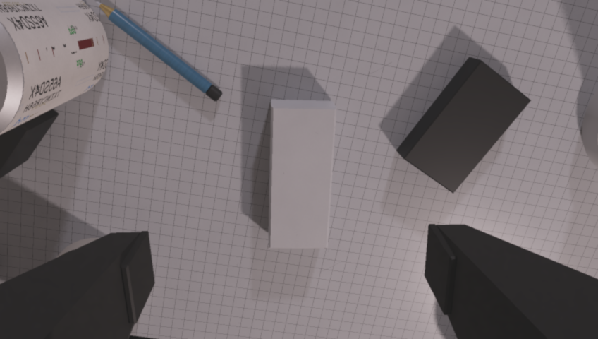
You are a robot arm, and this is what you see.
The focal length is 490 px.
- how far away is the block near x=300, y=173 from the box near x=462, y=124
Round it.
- 0.11 m
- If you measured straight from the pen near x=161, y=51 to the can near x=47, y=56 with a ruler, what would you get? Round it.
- 0.09 m
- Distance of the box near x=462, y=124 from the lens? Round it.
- 0.32 m
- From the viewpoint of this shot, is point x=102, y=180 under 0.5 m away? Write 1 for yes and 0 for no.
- 1
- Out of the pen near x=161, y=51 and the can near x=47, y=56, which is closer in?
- the can
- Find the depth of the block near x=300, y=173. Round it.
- 0.32 m
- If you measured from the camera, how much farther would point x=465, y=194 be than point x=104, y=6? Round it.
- 0.06 m
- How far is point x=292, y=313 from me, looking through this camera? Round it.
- 0.38 m
